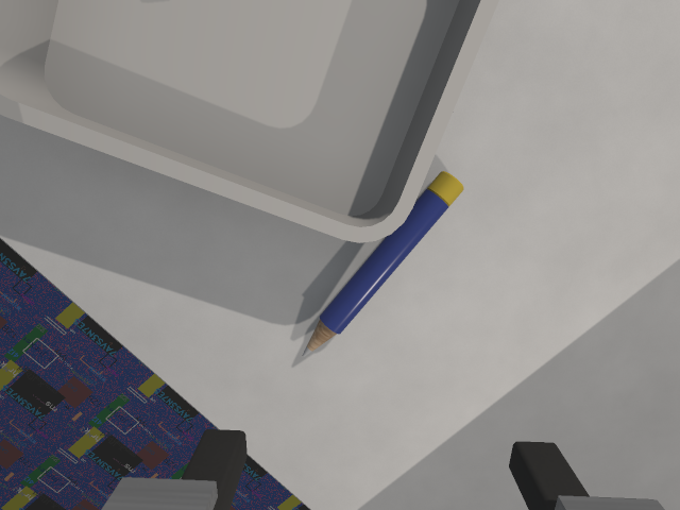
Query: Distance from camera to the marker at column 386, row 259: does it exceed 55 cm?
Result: no
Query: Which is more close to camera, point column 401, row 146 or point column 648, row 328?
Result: point column 401, row 146
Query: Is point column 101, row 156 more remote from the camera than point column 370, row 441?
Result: no
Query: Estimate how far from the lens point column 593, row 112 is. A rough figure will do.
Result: 24 cm
